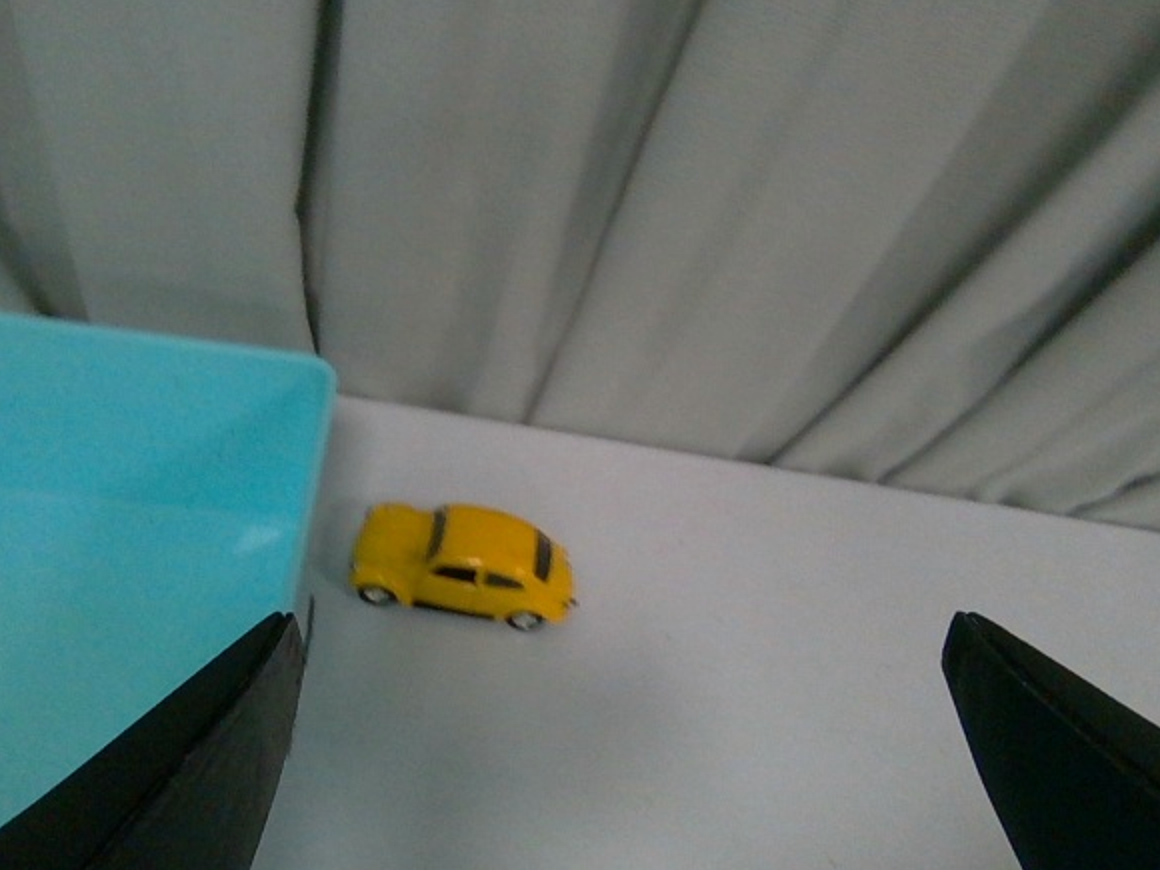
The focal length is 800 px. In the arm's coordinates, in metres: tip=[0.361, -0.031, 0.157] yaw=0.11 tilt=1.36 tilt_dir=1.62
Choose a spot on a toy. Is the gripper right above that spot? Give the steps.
Toy: at (463, 559)
Where the gripper would land: below the picture
Error right in the picture ~ 0.010 m
Error up in the picture ~ 0.169 m
Picture right, in the arm's axes = (cos(yaw), sin(yaw)) = (cos(0.11), sin(0.11)) = (0.994, 0.110)
Picture up, in the arm's axes = (-sin(yaw), cos(yaw)) = (-0.110, 0.994)
Move = error right * picture right + error up * picture up = 0.010 * (0.994, 0.110) + 0.169 * (-0.110, 0.994) = (-0.009, 0.169) m
Goal = tip + move = (0.361, -0.031) + (-0.009, 0.169) = (0.352, 0.138) m
Length of the move = sqrt((-0.009)**2 + 0.169**2) = 0.169 m
Lined up (within 0.02 m)? 0.169 >= 0.02, so no
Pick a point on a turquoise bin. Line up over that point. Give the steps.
Turquoise bin: at (67, 605)
Where the gripper would land: below the picture
Error right in the picture ~ -0.150 m
Error up in the picture ~ 0.141 m
Picture right, in the arm's axes = (cos(yaw), sin(yaw)) = (cos(0.11), sin(0.11)) = (0.994, 0.110)
Picture up, in the arm's axes = (-sin(yaw), cos(yaw)) = (-0.110, 0.994)
Move = error right * picture right + error up * picture up = -0.150 * (0.994, 0.110) + 0.141 * (-0.110, 0.994) = (-0.165, 0.124) m
Goal = tip + move = (0.361, -0.031) + (-0.165, 0.124) = (0.196, 0.093) m
Length of the move = sqrt((-0.165)**2 + 0.124**2) = 0.206 m
Lined up already (within 0.02 m)? 0.206 >= 0.02, so no
